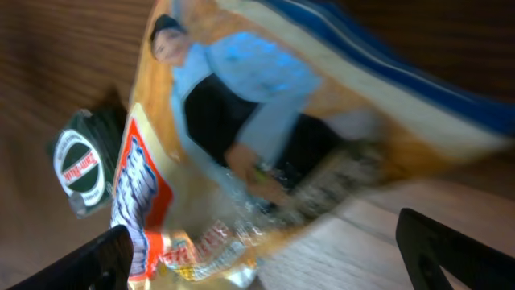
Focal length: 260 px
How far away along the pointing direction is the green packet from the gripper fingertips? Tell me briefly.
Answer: 8.7 cm or so.
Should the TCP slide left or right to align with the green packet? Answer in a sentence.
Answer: The answer is left.
